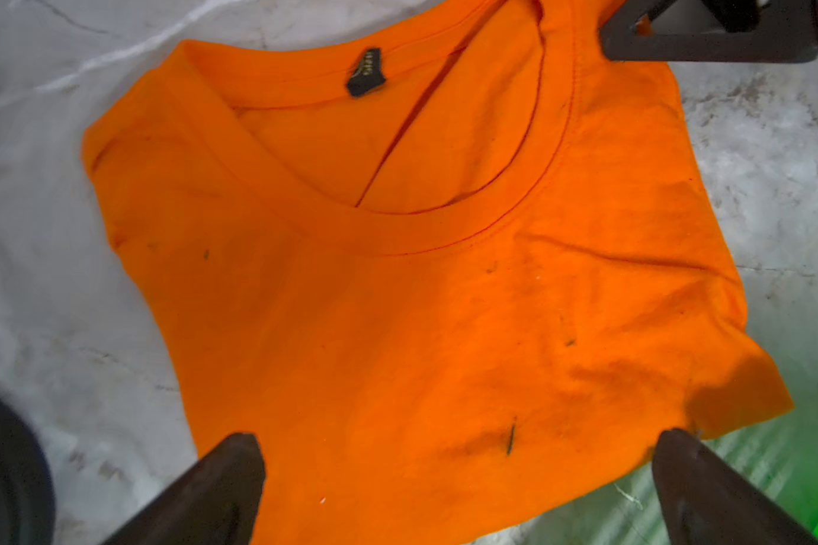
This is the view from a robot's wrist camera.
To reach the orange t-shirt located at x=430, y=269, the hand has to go left.
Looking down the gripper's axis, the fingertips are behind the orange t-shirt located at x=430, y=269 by 8.2 cm.
